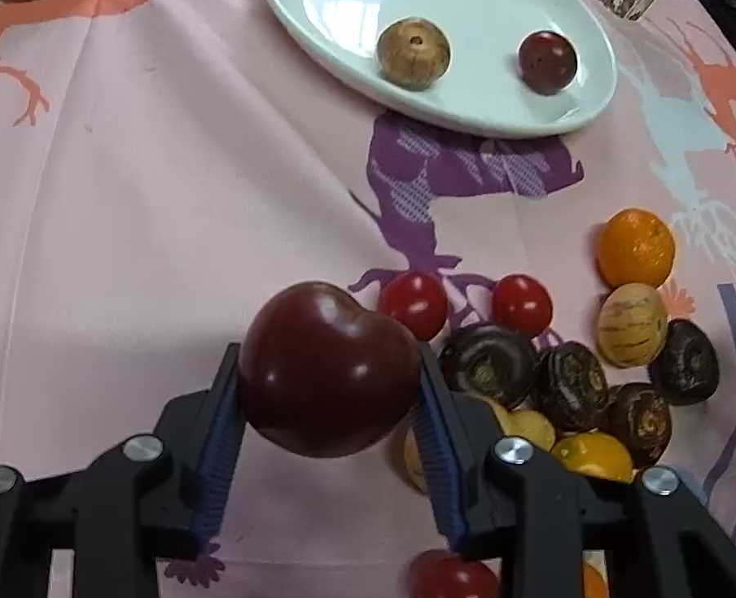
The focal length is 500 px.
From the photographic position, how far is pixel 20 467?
0.508 feet

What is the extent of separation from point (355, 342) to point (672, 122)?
374 millimetres

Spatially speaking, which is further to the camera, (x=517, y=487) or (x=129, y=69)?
(x=129, y=69)

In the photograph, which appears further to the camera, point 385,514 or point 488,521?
point 385,514

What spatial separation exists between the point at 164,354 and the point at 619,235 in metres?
0.228

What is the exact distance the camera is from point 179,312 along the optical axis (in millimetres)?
198

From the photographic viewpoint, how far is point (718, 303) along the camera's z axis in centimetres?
27.6

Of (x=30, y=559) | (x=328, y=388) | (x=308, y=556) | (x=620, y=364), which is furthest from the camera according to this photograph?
(x=620, y=364)

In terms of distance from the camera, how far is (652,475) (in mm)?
71

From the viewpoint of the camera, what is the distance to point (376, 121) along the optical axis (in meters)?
0.257

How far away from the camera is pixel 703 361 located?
23.1 cm

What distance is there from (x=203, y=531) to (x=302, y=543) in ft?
0.397

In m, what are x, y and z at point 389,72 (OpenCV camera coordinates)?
(0.014, -0.126, 0.259)

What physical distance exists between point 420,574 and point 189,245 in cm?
17.0

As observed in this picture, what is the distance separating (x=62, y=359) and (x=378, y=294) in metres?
0.135

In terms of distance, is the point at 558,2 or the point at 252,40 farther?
the point at 558,2

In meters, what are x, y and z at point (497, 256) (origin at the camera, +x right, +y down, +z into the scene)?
(0.065, -0.020, 0.247)

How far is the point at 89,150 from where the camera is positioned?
0.693ft

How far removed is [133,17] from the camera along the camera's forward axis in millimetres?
249

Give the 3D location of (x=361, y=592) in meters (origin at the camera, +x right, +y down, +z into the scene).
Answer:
(0.000, 0.117, 0.174)

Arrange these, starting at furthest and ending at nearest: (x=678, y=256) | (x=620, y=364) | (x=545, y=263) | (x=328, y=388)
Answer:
(x=678, y=256), (x=545, y=263), (x=620, y=364), (x=328, y=388)

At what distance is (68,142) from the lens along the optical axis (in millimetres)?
209

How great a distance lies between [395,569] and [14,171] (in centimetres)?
25.1
